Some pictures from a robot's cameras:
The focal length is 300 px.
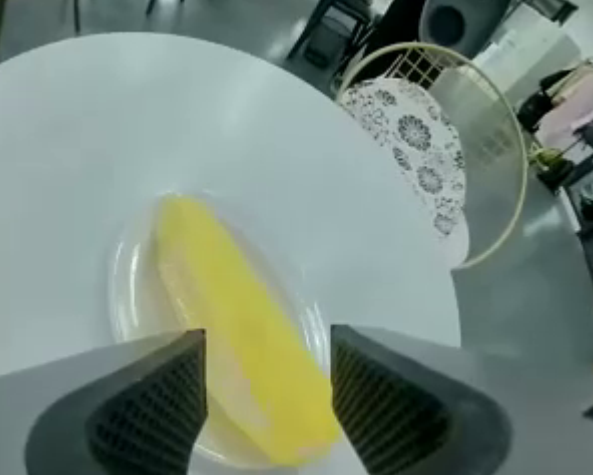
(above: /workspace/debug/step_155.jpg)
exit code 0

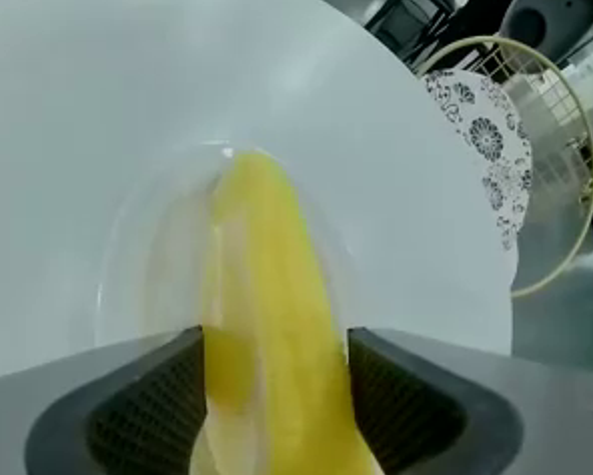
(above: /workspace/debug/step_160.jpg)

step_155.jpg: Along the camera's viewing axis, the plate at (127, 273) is 7.2 inches out.
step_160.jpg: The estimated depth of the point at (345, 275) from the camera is 7.7 inches.
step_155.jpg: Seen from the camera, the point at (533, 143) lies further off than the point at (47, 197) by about 124.5 inches.
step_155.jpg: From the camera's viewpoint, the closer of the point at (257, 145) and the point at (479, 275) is the point at (257, 145).
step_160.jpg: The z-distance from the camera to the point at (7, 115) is 4.4 inches.
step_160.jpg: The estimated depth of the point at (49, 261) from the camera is 4.6 inches.
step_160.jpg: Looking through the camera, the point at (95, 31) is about 5.6 inches away.
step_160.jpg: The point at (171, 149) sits 6.2 inches from the camera.
